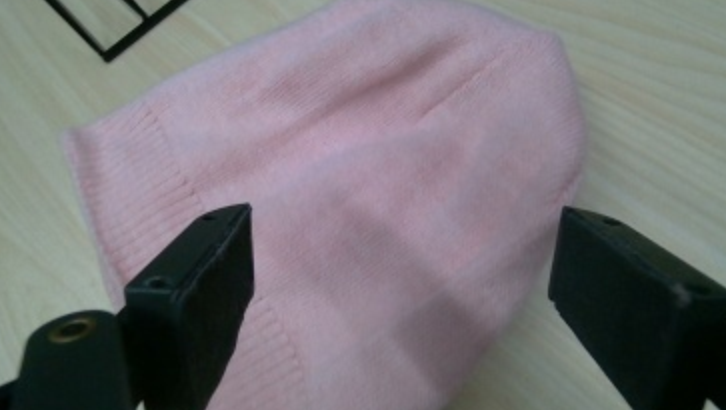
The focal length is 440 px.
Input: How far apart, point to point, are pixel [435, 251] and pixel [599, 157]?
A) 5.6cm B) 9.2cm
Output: B
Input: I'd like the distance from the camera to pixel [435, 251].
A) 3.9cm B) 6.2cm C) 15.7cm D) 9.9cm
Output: C
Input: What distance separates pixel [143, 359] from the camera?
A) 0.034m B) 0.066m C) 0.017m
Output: B
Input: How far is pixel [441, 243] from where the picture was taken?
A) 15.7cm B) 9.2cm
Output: A
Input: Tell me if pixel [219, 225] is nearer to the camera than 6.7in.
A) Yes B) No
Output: A
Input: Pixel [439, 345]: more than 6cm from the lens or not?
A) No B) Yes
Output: B
